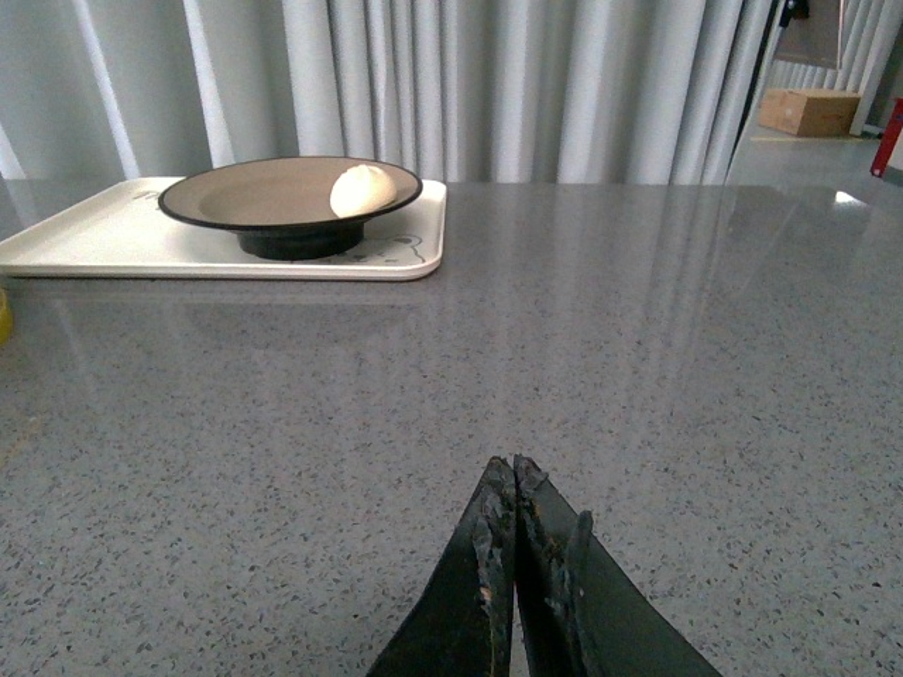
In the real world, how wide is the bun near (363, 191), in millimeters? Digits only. 55
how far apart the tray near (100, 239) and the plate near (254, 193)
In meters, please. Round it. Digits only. 0.15
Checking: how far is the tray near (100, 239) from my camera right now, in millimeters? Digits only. 522
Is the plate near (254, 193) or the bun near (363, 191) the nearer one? bun
